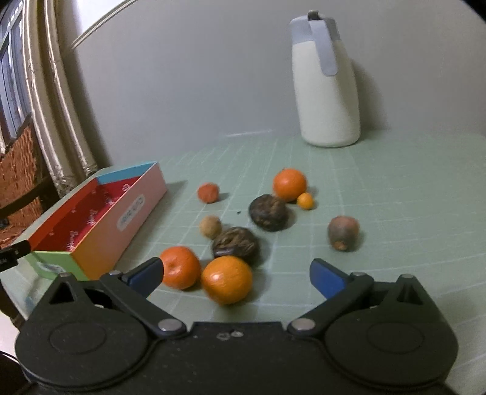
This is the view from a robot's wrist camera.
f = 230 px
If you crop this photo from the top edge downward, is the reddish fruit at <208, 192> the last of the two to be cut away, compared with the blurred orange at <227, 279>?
no
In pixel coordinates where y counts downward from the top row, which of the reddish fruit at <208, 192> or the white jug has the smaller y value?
the white jug
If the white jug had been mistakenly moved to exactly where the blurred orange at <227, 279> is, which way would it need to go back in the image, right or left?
right
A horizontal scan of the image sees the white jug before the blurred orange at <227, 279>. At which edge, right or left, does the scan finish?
left
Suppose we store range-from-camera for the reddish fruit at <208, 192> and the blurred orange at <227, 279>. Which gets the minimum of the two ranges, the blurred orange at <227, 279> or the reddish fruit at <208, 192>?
the blurred orange
